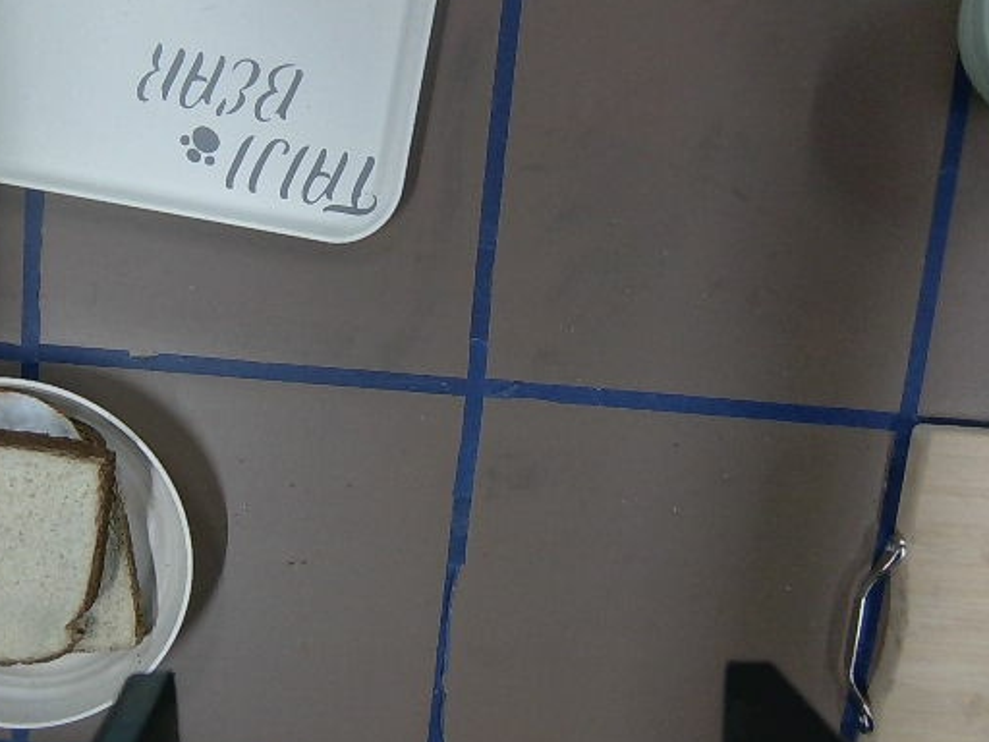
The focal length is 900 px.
Are the jaws nearer the bread seen at (x=2, y=509) or the plate seen at (x=62, y=690)?
the bread
